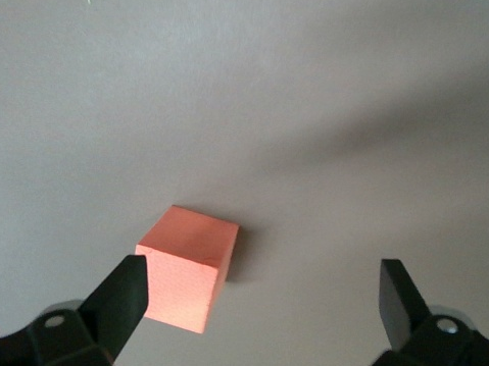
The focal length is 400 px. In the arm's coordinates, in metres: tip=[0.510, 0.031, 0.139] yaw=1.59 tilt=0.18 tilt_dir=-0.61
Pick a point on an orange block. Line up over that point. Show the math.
Orange block: pixel (187, 248)
Where the gripper would land: (295, 166)
Offset right in the image: about -0.074 m
Offset up in the image: about -0.048 m
Image right, in the arm's axes = (cos(yaw), sin(yaw)) = (cos(1.59), sin(1.59)) = (-0.019, 1.000)
Image up, in the arm's axes = (-sin(yaw), cos(yaw)) = (-1.000, -0.019)
Move = offset right * image right + offset up * image up = -0.074 * (-0.019, 1.000) + (-0.048) * (-1.000, -0.019) = (0.049, -0.073) m
Goal = tip + move = (0.510, 0.031) + (0.049, -0.073) = (0.559, -0.042) m
Distance to move = sqrt(0.049^2 + (-0.073)^2) = 0.088 m
Lined up before the move (within 0.02 m)? 0.088 >= 0.02, so no
